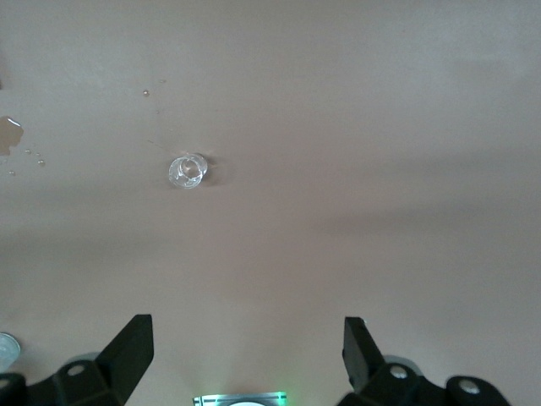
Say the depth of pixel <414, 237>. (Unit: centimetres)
58.7
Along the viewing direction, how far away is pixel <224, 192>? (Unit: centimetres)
55.8
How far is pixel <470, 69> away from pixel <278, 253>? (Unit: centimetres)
43.0
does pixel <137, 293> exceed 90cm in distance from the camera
No
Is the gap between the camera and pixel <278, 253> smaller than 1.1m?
Yes
